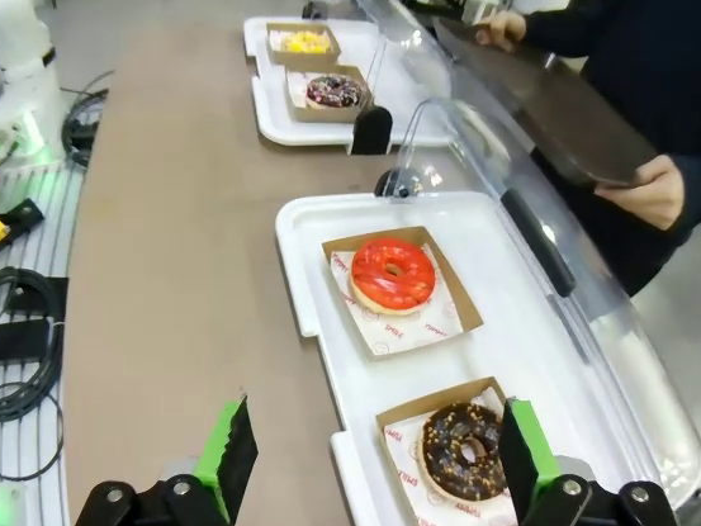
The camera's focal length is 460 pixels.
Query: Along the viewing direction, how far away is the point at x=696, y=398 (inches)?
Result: Depth: 60.4 inches.
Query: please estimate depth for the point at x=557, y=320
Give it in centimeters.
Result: Approximately 50.4 centimeters.
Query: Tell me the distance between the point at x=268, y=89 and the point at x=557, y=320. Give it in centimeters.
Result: roughly 56.2 centimeters
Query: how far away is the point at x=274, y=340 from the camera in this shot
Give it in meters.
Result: Approximately 0.441 meters.
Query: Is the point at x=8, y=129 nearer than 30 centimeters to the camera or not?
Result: no
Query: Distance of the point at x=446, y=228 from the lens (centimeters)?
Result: Depth: 56.7 centimeters.
